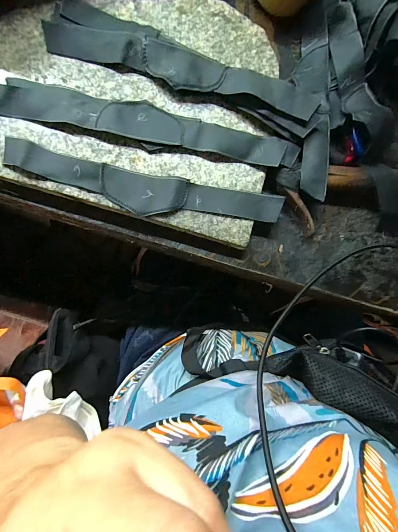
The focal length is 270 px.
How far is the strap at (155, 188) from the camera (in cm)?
28.2
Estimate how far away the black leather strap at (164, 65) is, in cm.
28.9
